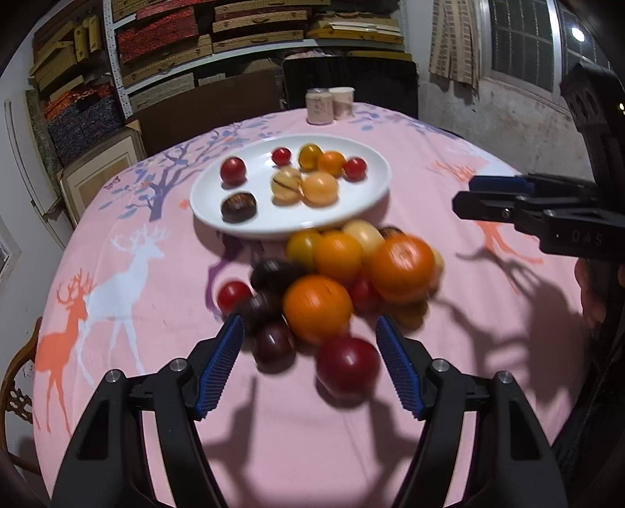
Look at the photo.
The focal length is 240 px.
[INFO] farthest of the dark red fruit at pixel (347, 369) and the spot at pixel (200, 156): spot at pixel (200, 156)
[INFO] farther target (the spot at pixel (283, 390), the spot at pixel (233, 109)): spot at pixel (233, 109)
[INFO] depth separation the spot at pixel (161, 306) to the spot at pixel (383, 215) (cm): 6
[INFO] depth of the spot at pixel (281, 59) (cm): 111
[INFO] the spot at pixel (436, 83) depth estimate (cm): 119
